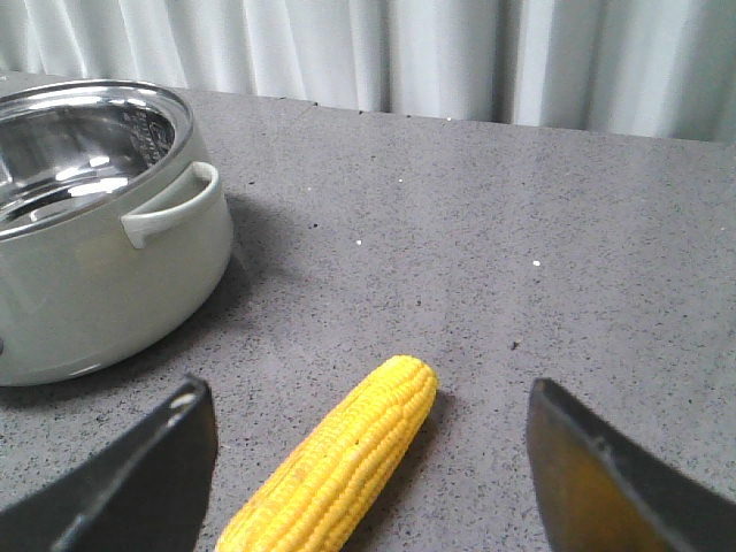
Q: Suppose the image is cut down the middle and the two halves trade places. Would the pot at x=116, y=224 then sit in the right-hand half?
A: yes
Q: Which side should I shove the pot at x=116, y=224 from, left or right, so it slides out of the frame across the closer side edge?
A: right
